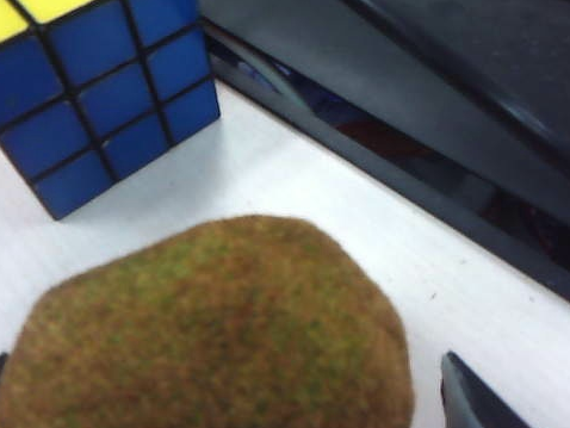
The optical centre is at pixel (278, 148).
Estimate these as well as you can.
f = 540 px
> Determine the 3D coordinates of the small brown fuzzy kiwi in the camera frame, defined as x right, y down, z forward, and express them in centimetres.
(-1.0, 2.7, 7.8)
